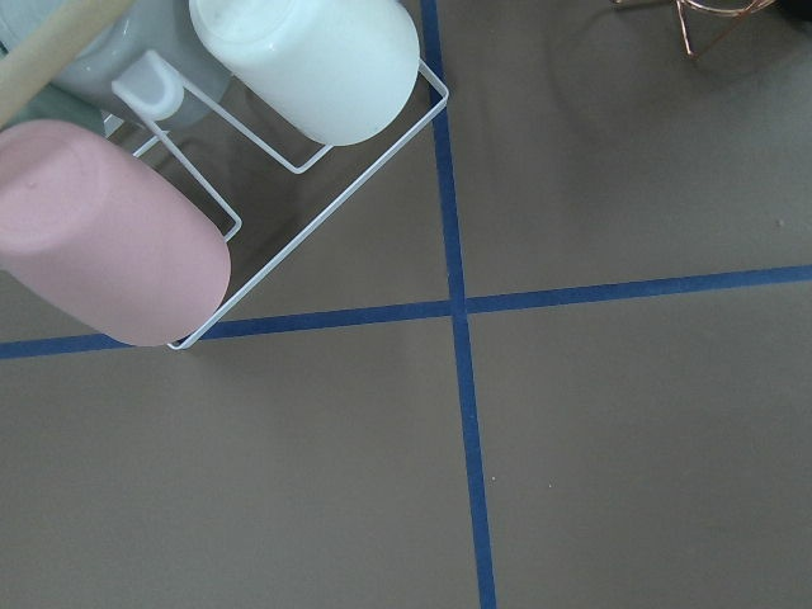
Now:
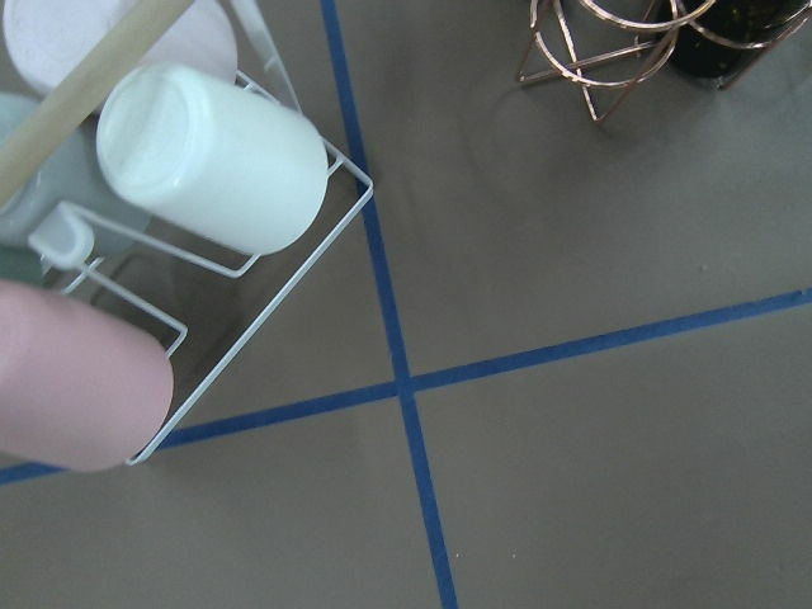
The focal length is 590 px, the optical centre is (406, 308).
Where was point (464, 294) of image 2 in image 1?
[530, 221]
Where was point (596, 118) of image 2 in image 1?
[691, 53]
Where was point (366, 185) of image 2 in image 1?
[440, 94]
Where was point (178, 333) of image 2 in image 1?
[234, 222]
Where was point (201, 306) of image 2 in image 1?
[258, 200]
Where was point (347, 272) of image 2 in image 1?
[411, 183]
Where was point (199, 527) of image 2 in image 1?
[237, 421]
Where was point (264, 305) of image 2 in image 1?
[323, 207]
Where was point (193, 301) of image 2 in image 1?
[251, 194]
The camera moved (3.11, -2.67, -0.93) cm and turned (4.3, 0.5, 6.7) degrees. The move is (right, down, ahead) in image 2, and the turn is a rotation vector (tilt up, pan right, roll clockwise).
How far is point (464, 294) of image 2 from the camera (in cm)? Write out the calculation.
Same point in image 1: (530, 221)
Lens distortion: small
Corrected for the turn = (530, 221) rotated by (-4.3, -0.5, -6.7) degrees = (515, 252)
Parallax in x = 515 - 464 = 51 px
Pixels from centre = 515 - 406 = 109 px
Depth = (focal length * move right - pixels from centre * move ahead) / parallax = (590 * 3.11 - 109 * (-0.93)) / 51 = (1834.9 - (-101.37)) / 51 = 1936.27 / 51 = 38.0 cm
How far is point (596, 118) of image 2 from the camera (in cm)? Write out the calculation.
Same point in image 1: (691, 53)
Lens distortion: small
Corrected for the turn = (691, 53) rotated by (-4.3, -0.5, -6.7) degrees = (648, 75)
Parallax in x = 648 - 596 = 52 px
Pixels from centre = 648 - 406 = 242 px
Depth = (focal length * move right - pixels from centre * move ahead) / parallax = (590 * 3.11 - 242 * (-0.93)) / 52 = (1834.9 - (-225.06)) / 52 = 2059.96 / 52 = 39.6 cm
